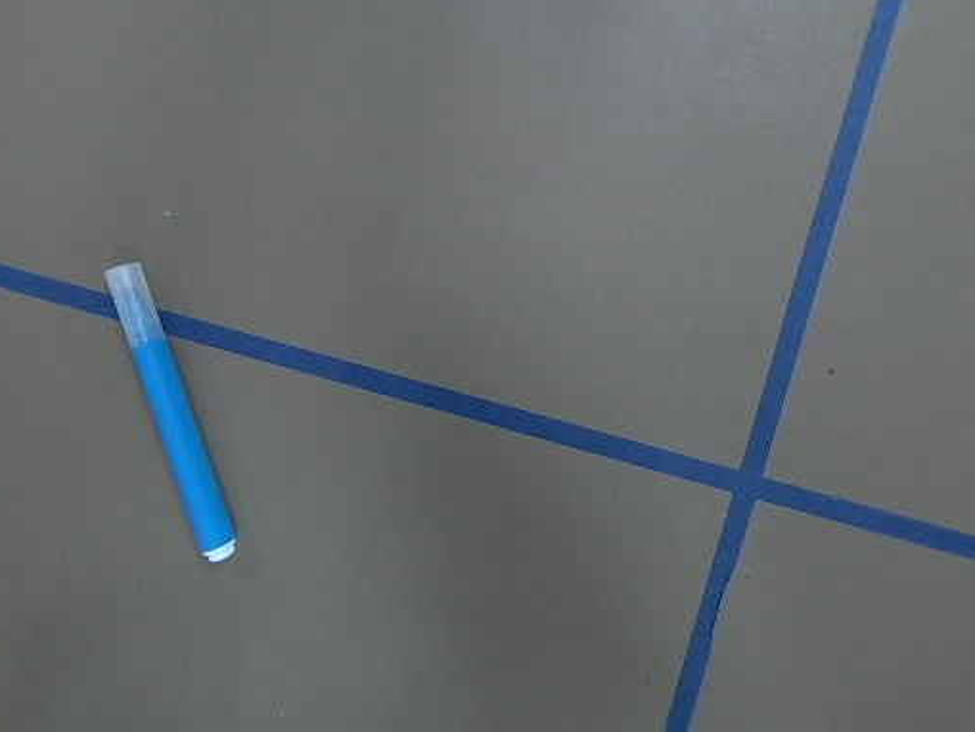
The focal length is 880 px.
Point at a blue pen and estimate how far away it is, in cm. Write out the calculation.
Position in the image: (211, 526)
Edges: (121, 265), (223, 558)
Size in pixels = sqrt((223 - 121)^2 + (558 - 265)^2) = 310 px
Real size ≈ 13.3 cm
Depth = focal length * real size / size in pixels = 880 * 13.3 / 310 = 37.8 cm
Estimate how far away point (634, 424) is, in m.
0.386
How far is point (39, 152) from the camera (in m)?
0.391
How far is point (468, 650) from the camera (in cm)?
38.9
